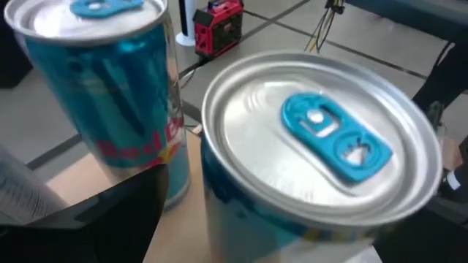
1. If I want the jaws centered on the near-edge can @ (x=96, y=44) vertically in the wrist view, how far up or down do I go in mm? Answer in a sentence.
Nudge it 57 millimeters up.
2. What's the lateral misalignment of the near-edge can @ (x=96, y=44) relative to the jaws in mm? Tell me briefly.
Looks like 53 millimeters to the left.
